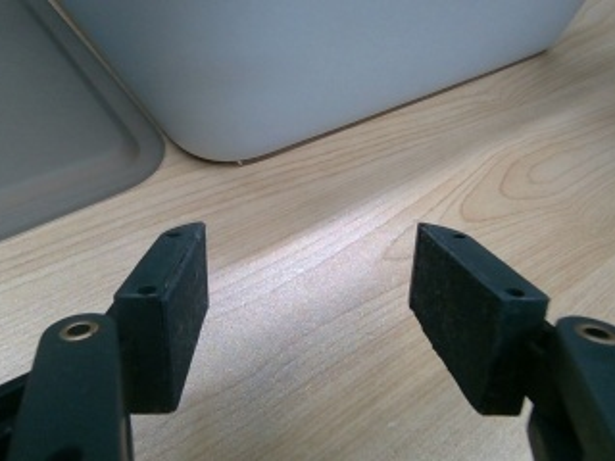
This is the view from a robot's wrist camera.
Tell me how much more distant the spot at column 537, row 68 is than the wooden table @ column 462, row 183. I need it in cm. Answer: about 9.4 centimeters
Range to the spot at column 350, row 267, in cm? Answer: about 15.6 centimeters
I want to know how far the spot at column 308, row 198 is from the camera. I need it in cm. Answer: about 17.5 centimeters
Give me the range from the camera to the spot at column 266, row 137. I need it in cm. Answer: about 17.2 centimeters
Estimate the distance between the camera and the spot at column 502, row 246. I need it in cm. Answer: about 17.8 centimeters
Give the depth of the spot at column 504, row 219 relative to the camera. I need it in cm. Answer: about 18.8 centimeters
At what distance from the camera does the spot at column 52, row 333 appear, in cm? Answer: about 6.0 centimeters
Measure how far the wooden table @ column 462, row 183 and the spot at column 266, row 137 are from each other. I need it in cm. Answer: about 9.4 centimeters
